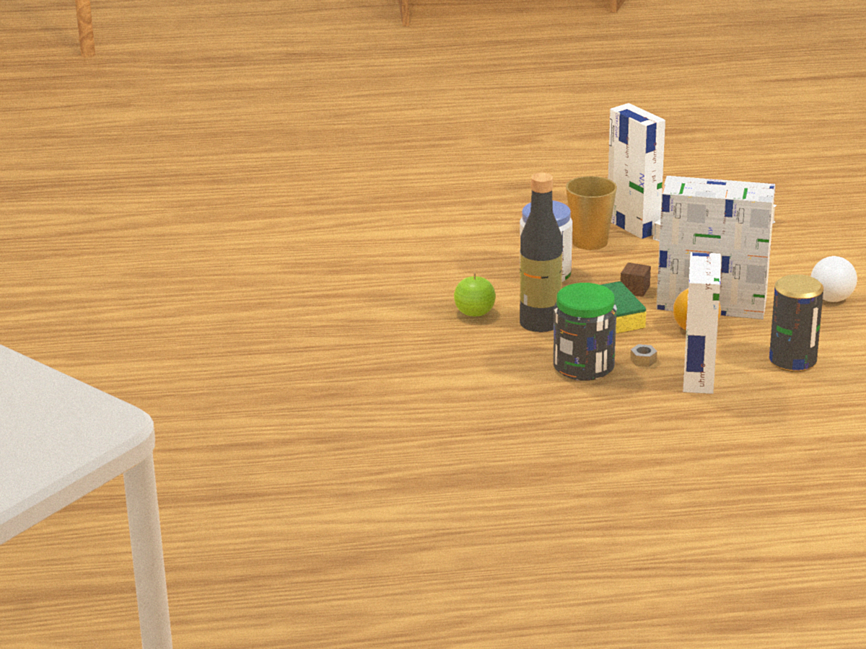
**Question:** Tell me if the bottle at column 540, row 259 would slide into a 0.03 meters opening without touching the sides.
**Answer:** no

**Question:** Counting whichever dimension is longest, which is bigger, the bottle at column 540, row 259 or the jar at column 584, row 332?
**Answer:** the bottle

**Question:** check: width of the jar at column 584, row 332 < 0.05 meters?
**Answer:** no

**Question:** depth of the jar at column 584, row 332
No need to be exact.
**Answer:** about 2.6 meters

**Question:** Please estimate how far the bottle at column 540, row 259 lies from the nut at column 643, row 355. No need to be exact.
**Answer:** about 0.2 meters

